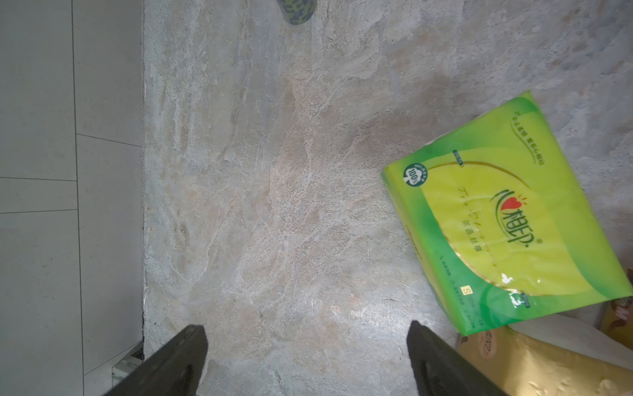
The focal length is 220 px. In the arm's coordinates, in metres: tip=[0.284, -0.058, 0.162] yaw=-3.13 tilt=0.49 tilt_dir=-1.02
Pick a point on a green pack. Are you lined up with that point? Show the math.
Green pack: pixel (513, 249)
Going straight down, the gripper lands at: (346, 248)
Offset right in the image ≈ 0.114 m
Offset up in the image ≈ 0.021 m
Image right, in the arm's axes = (cos(yaw), sin(yaw)) = (cos(-3.13), sin(-3.13)) = (-1.000, -0.012)
Image up, in the arm's axes = (-sin(yaw), cos(yaw)) = (0.012, -1.000)
Move = offset right × image right + offset up × image up = 0.114 × (-1.000, -0.012) + 0.021 × (0.012, -1.000) = (-0.114, -0.022) m
Goal = tip + move = (0.284, -0.058) + (-0.114, -0.022) = (0.170, -0.080) m
Distance to move = √((-0.114)² + (-0.022)²) = 0.116 m
Lined up (within 0.02 m)? 0.116 ≥ 0.02, so no
